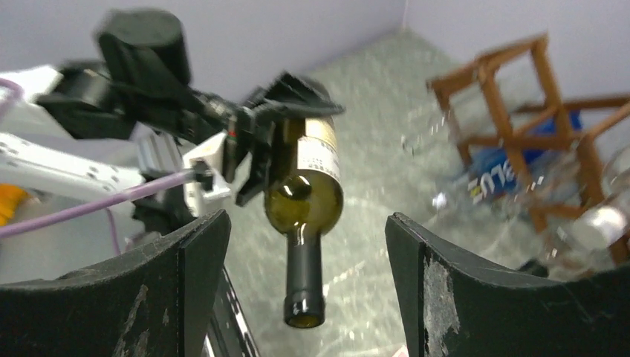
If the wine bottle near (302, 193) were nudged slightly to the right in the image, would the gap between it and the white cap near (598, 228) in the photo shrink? Yes
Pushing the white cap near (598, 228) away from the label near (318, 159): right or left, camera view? Right
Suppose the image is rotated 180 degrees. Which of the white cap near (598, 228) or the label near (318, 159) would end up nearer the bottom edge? The label
